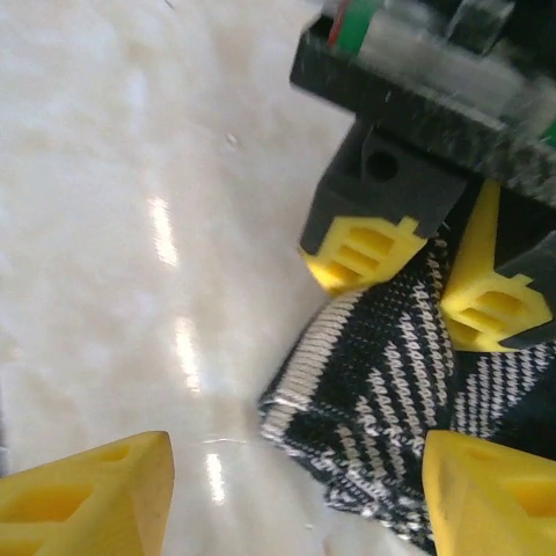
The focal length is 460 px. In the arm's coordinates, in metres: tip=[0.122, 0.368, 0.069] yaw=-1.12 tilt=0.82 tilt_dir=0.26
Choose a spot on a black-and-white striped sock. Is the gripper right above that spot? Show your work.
Black-and-white striped sock: at (388, 394)
Where the gripper would land: (262, 454)
Error right in the picture ≈ 0.024 m
Error up in the picture ≈ 0.014 m
Picture right, in the arm's axes = (cos(yaw), sin(yaw)) = (cos(-1.12), sin(-1.12)) = (0.436, -0.900)
Picture up, in the arm's axes = (-sin(yaw), cos(yaw)) = (0.900, 0.436)
Move = error right × picture right + error up × picture up = 0.024 × (0.436, -0.900) + 0.014 × (0.900, 0.436) = (0.023, -0.015) m
New position = tip + move = (0.122, 0.368) + (0.023, -0.015) = (0.145, 0.353) m
Distance to move = √(0.023² + (-0.015)²) = 0.027 m
Lined up (within 0.02 m)? 0.027 ≥ 0.02, so no
